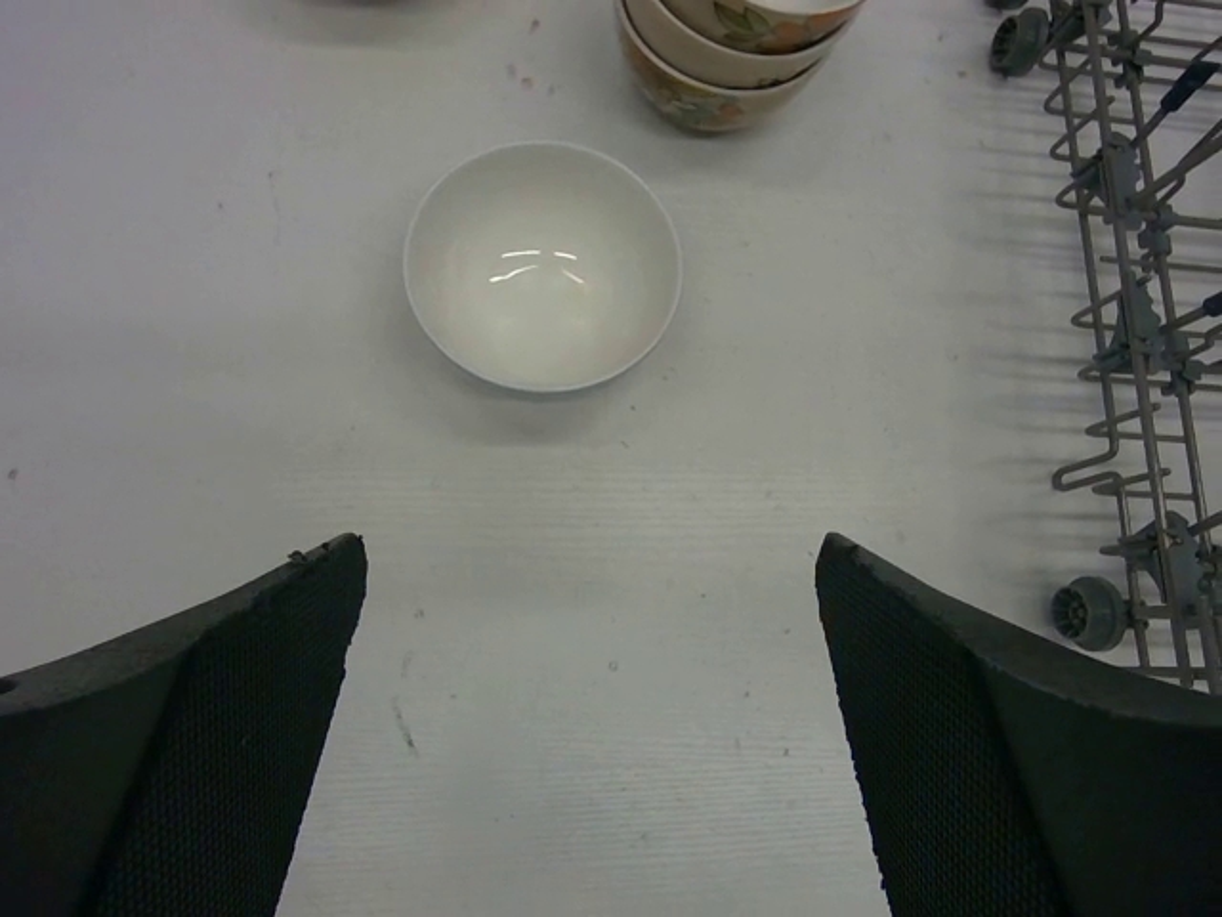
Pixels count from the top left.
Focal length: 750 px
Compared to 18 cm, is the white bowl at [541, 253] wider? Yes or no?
No
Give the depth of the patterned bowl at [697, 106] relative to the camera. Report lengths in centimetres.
36.6 cm
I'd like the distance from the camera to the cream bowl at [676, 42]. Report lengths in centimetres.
33.2 cm
